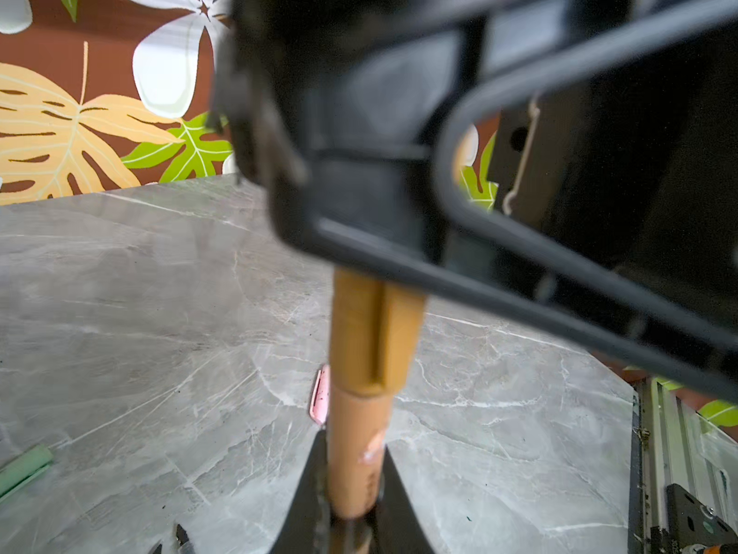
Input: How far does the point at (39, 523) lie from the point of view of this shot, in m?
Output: 0.189 m.
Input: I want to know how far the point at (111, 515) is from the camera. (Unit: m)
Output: 0.205 m.
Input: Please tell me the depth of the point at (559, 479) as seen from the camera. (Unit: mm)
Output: 367 mm.
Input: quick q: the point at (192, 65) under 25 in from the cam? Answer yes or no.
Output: Yes.
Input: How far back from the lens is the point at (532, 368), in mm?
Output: 481 mm.
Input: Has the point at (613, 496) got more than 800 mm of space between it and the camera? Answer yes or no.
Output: No.
